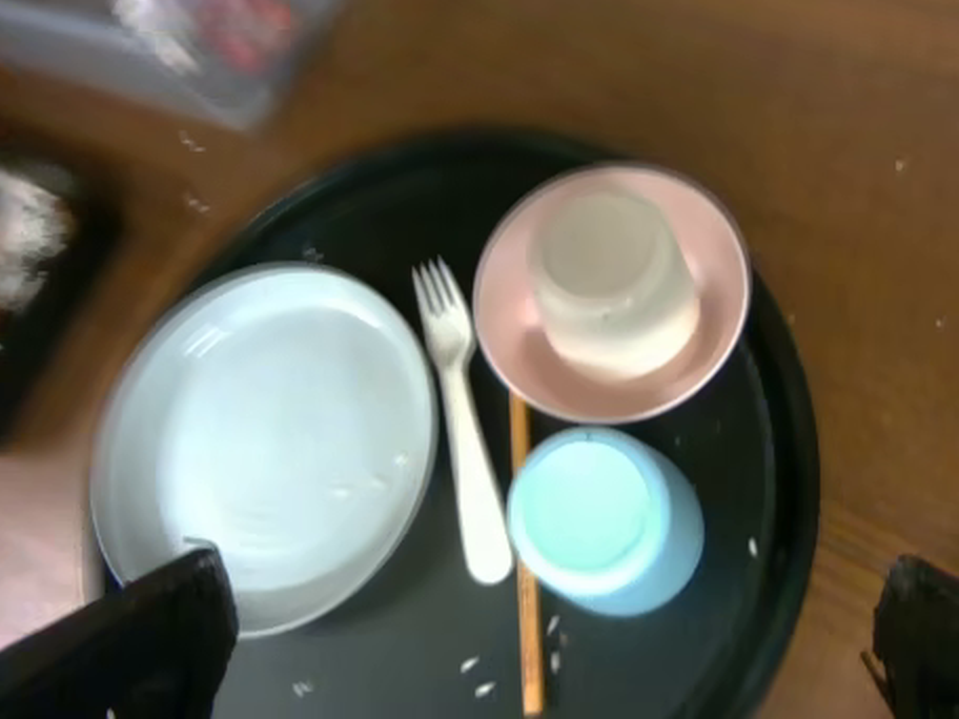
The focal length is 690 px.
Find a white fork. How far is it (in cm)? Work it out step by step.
Position in the image: (455, 425)
Opposite edges: (434, 260), (494, 583)
Size in pixels = √((494 − 434)² + (583 − 260)²) = 329 px
True size ≈ 17.5 cm
Depth = focal length × true size ÷ size in pixels = 690 × 17.5 ÷ 329 = 36.7 cm
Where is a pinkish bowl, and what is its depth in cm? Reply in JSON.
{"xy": [697, 341], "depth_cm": 29.4}
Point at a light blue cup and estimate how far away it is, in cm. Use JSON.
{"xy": [602, 520], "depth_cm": 23.7}
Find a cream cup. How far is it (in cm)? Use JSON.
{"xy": [608, 280], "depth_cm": 26.5}
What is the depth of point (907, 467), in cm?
30.3
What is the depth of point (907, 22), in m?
0.381
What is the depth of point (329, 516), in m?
0.349
